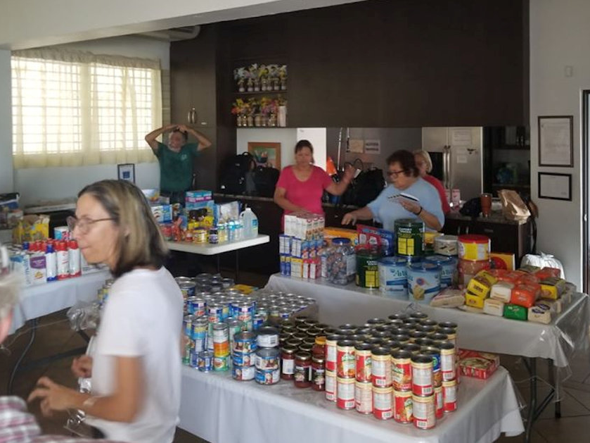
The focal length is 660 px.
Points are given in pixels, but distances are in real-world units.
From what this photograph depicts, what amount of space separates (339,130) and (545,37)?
2.62 meters

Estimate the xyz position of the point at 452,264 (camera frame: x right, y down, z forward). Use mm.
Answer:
(879, 240, 3692)

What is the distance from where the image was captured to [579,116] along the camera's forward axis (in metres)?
6.01

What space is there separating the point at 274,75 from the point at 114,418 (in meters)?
6.79

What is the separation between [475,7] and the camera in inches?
245

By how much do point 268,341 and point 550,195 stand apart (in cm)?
463

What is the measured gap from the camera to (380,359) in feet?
7.27

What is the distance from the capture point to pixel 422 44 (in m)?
6.63

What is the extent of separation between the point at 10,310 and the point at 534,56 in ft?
20.1

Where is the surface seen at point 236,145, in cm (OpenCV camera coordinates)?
(-77, -100, 867)

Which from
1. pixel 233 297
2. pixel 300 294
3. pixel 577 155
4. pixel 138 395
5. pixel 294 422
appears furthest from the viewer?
pixel 577 155

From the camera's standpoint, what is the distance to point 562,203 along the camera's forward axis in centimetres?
627

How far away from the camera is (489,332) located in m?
3.30

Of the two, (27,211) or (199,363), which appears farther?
(27,211)

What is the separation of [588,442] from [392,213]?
5.88 ft

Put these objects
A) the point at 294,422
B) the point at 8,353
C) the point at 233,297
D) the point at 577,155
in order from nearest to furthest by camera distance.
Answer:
the point at 294,422
the point at 233,297
the point at 8,353
the point at 577,155

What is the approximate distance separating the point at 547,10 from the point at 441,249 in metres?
3.45

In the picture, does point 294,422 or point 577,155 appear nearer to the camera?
point 294,422

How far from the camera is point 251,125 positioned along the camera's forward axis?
8.29 meters

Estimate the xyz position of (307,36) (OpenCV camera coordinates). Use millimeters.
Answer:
(144, -2111, 7506)

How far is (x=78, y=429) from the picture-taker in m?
2.98

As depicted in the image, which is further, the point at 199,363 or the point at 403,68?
the point at 403,68

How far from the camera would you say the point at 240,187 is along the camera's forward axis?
8072 millimetres
